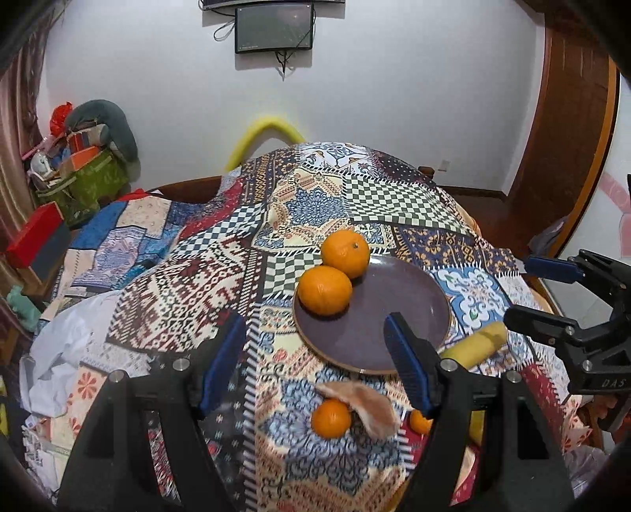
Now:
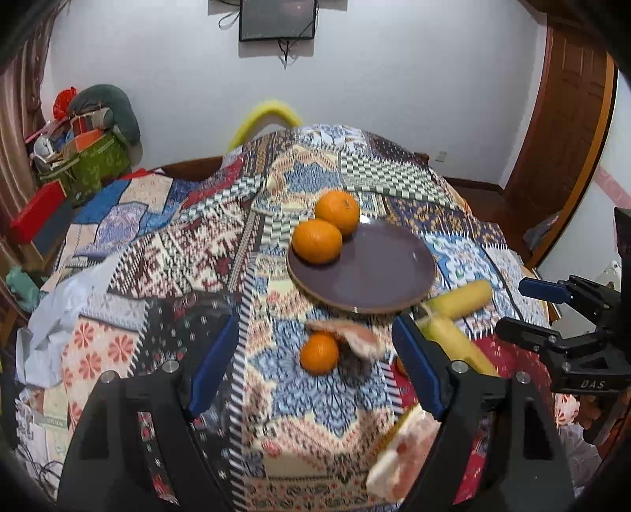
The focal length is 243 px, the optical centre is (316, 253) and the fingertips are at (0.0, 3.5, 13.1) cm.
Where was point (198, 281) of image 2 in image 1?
[199, 338]
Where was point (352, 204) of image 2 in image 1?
[361, 245]
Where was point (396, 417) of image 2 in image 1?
[408, 473]
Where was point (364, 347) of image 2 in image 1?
[378, 429]
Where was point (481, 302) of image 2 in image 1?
[495, 344]
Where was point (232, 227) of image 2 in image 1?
[232, 272]
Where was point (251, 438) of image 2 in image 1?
[266, 500]
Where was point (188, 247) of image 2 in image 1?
[187, 296]
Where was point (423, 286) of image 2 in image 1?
[437, 337]
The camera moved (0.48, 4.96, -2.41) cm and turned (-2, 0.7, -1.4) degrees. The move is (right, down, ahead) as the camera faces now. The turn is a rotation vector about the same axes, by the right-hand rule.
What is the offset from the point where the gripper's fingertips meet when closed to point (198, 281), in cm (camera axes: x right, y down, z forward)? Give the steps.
In image 1: (199, 338)
Lens distortion: too large to triangulate
Estimated depth: about 25.3 cm
Right of the camera: about -13.5 cm
Down from the camera: about 3.2 cm
From the fingertips = (right, down, depth) - fingertips = (-13.5, 3.2, 25.3) - (0.0, 3.5, 13.1) = (-13.5, -0.3, 12.2) cm
Is that point where the fingertips would close? no
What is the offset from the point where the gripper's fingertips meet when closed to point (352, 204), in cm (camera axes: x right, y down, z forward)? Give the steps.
In image 1: (361, 245)
Lens distortion: small
Corrected for the turn = (361, 245) rotated by (2, -0.7, 1.4) degrees = (358, 238)
Disparity in y = 238 - 204 = 34 px
Pixels from centre = 238 - 253 = -15 px
Depth = (focal length * move down - pixels from centre * move ahead) / disparity = (243 * 4.96 - (-15) * (-2.41)) / 34 = (1205.28 - 36.15) / 34 = 1169.13 / 34 = 34.4 cm
Right of the camera: about 5.2 cm
Down from the camera: about -7.2 cm
From the fingertips = (right, down, depth) - fingertips = (5.2, -7.2, 34.4) - (0.0, 3.5, 13.1) = (5.2, -10.7, 21.3) cm
Is that point where the fingertips would close? no
